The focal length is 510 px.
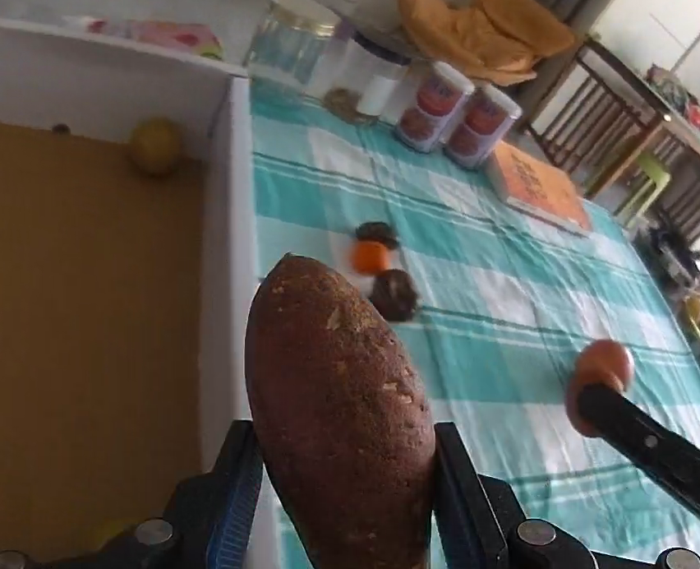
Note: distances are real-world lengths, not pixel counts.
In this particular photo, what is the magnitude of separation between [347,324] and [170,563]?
0.202 feet

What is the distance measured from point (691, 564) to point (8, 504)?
0.957 feet

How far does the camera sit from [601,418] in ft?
0.650

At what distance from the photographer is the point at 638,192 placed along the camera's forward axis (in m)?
2.291

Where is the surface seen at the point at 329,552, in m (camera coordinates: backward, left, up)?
(-0.091, 0.004, -0.053)

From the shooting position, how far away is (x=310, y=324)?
0.360ft

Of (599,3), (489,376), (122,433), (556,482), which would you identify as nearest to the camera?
(122,433)

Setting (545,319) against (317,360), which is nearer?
(317,360)

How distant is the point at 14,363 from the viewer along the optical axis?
0.260 meters

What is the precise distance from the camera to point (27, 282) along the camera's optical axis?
0.975 ft

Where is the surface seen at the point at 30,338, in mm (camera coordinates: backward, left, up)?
(-275, 202, -32)

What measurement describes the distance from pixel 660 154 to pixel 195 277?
3273 mm

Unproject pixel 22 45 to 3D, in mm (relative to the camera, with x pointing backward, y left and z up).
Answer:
(-328, 273, 204)

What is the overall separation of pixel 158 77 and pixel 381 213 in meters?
0.276

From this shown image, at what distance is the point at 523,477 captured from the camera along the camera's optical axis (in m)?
0.399

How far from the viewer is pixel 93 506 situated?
23.4 cm

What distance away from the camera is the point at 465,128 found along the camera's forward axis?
2.306 ft

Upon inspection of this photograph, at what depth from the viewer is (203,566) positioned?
0.070m

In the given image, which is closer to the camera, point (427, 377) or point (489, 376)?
point (427, 377)

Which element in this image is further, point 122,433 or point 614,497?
point 614,497

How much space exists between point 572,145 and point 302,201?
231.0cm

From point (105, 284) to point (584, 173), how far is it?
2488mm

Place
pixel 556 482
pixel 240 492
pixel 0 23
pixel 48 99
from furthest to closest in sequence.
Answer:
pixel 556 482 > pixel 48 99 > pixel 0 23 > pixel 240 492
